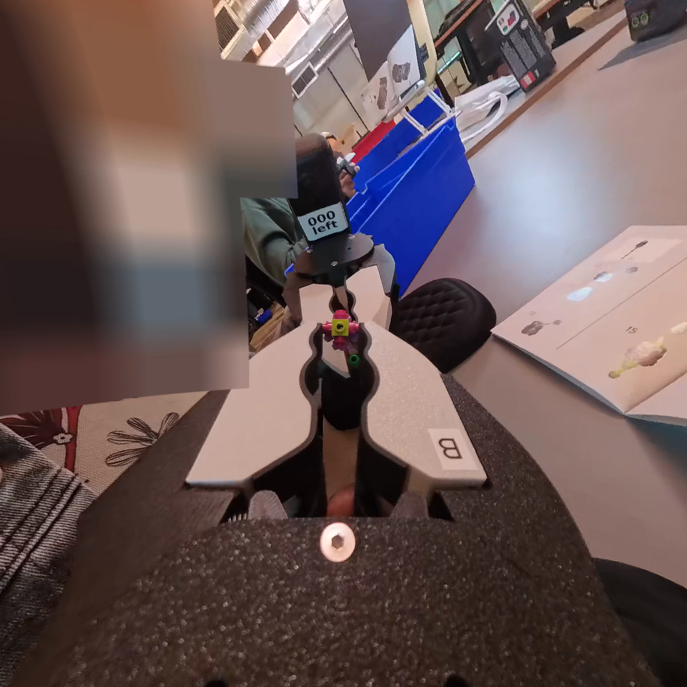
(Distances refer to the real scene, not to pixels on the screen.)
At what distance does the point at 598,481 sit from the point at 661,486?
0.02m

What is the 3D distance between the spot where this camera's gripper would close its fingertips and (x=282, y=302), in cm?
106.0

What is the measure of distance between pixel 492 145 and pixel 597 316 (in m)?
0.53

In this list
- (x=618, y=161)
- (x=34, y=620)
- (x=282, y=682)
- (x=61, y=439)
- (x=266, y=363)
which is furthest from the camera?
(x=618, y=161)

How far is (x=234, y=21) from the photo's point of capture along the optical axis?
3222 millimetres

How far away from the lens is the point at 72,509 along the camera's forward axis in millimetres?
147

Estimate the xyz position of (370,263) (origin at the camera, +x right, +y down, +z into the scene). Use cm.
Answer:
(2.1, -6.4, 23.0)

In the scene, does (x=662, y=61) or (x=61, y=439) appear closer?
(x=61, y=439)

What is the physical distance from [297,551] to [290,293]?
7.85 inches

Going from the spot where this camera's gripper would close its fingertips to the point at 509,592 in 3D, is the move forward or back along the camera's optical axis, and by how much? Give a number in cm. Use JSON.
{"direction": "back", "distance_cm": 10.0}

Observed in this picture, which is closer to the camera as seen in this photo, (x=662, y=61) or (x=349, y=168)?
(x=662, y=61)

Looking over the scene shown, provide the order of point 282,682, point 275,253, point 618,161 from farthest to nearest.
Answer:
1. point 275,253
2. point 618,161
3. point 282,682

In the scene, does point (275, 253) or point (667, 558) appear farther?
point (275, 253)

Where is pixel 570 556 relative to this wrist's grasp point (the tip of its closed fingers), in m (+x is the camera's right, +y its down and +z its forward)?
(0.043, 0.047, -0.093)

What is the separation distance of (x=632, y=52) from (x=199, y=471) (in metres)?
0.71

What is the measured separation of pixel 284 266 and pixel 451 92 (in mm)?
5357

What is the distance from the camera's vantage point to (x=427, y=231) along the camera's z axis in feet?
1.30

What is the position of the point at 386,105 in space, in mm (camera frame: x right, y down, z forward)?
(161, -896, 1087)

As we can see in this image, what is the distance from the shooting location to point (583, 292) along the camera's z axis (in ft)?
0.63

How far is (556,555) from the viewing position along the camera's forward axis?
0.171 feet

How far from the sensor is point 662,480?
0.374 feet

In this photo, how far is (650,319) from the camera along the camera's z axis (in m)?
0.15

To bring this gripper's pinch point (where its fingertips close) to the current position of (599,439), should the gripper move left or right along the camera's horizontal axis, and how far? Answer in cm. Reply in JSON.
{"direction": "right", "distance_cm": 12.3}

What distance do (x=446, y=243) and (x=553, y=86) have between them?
0.46 meters

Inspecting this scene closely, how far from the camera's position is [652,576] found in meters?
0.09

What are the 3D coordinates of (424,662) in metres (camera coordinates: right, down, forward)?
(0.011, 0.042, 0.038)

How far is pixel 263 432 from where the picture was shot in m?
0.07
